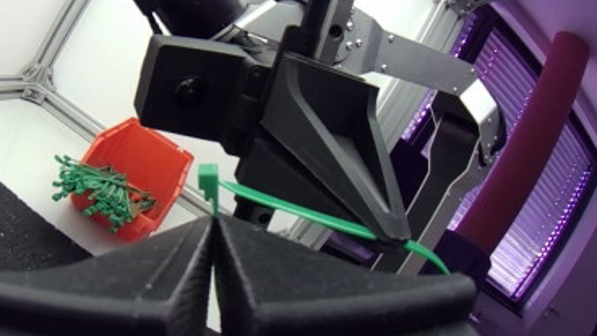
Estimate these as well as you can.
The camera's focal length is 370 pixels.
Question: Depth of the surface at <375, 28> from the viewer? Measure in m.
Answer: 0.262

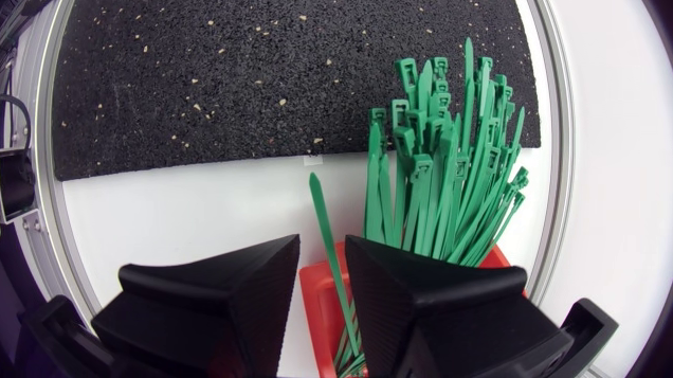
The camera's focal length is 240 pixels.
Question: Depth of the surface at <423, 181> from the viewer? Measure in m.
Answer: 0.103

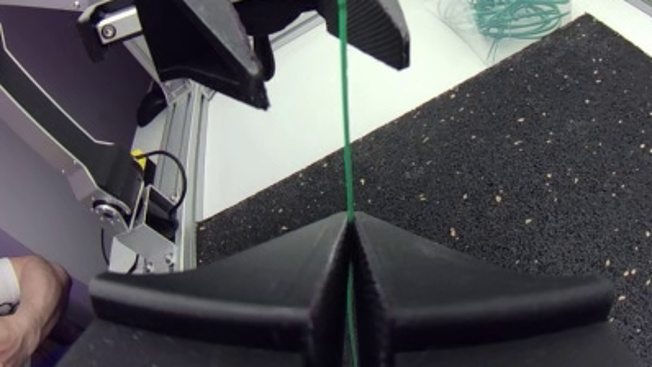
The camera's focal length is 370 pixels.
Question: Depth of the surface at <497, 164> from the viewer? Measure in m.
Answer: 0.324

